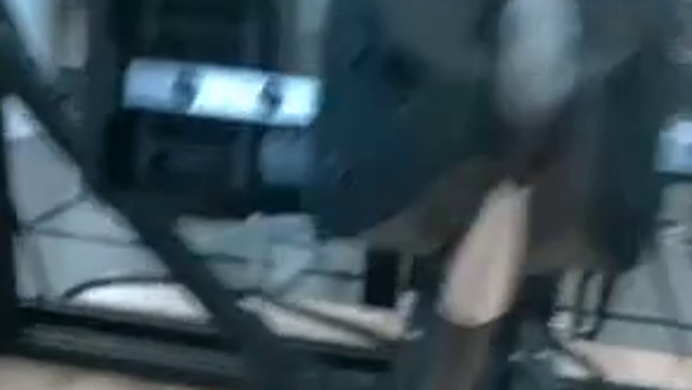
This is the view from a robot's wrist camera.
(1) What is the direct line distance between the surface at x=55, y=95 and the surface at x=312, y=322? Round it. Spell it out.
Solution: twenty-seven centimetres
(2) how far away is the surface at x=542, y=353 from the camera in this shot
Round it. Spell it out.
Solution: fifty-five centimetres
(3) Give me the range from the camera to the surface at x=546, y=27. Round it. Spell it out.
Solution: fifteen centimetres
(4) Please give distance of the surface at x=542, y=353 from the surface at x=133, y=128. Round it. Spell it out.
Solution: forty-two centimetres
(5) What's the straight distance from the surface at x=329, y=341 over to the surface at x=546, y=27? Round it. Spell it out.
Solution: forty-eight centimetres
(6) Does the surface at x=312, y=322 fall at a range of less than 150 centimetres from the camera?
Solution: yes
